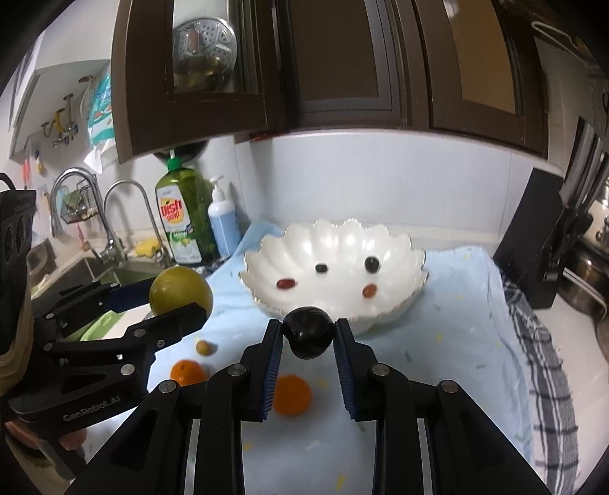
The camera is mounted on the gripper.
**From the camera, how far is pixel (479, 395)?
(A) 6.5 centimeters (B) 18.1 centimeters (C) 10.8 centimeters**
(B)

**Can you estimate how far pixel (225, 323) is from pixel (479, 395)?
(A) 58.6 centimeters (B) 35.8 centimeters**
(B)

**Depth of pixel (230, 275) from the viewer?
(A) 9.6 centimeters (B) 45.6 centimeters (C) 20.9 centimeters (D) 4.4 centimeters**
(B)

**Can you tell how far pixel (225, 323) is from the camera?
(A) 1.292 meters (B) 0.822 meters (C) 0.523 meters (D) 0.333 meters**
(D)

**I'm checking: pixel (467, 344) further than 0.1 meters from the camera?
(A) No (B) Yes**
(B)

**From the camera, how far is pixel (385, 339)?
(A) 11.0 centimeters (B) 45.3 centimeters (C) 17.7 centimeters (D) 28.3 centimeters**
(D)

